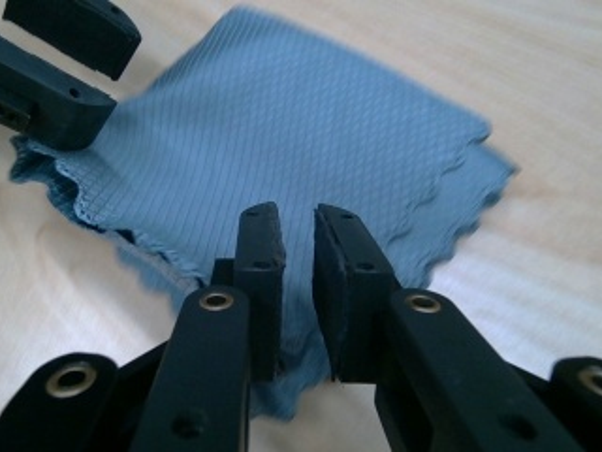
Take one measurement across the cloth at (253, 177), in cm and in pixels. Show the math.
True size: about 11.2 cm
Edges: (151, 284), (367, 61)
Size in the image = sqrt((367 - 151)^2 + (284 - 61)^2) = 310 px
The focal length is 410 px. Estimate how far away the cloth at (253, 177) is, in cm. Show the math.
Distance = focal length * true size / size in the image = 410 * 11.2 / 310 = 14.8 cm
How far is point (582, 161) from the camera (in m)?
0.14
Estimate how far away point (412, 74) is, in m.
0.17
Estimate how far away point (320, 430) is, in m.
0.11
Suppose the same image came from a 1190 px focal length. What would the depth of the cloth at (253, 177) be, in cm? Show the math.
Distance = focal length * true size / size in the image = 1190 * 11.2 / 310 = 43.0 cm
